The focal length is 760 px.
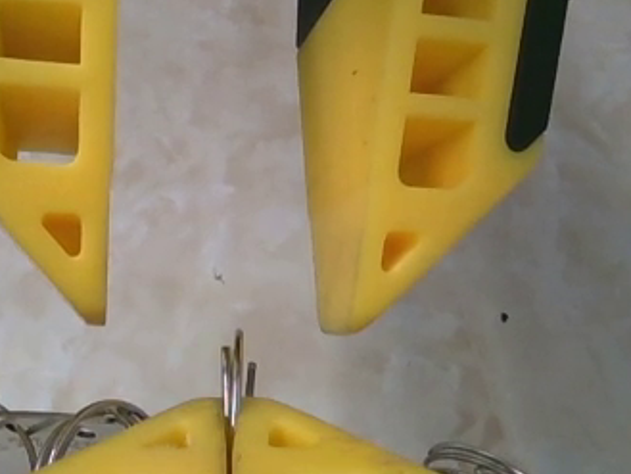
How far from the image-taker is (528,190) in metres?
0.366

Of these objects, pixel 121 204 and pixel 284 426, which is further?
pixel 121 204

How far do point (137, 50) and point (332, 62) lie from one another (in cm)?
27.7

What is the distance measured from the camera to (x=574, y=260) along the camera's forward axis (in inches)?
13.67

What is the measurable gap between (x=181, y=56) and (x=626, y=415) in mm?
256

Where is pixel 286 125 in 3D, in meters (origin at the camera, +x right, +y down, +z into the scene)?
(-0.014, -0.054, 0.365)

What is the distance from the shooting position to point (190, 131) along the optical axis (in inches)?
13.96

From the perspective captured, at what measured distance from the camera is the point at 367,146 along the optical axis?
0.350 ft

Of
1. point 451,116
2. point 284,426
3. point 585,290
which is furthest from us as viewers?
point 585,290

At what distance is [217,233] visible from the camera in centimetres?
32.6

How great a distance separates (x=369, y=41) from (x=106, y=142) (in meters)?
0.041

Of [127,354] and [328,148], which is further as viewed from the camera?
[127,354]

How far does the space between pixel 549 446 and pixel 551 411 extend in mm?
14

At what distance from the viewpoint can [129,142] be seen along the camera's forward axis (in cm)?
34.4

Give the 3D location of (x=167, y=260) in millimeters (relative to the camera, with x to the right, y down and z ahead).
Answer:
(-62, 9, 315)

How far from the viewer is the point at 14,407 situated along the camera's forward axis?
10.64 inches

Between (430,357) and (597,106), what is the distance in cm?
18.0

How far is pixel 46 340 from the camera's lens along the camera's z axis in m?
0.286

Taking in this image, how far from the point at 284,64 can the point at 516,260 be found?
0.493 ft

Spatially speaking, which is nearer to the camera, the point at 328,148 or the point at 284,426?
the point at 284,426

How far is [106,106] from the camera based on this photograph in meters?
0.093

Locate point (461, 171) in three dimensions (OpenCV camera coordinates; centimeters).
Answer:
(2.1, -1.0, 11.1)

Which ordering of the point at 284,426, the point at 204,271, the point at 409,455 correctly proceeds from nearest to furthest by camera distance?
the point at 284,426
the point at 409,455
the point at 204,271
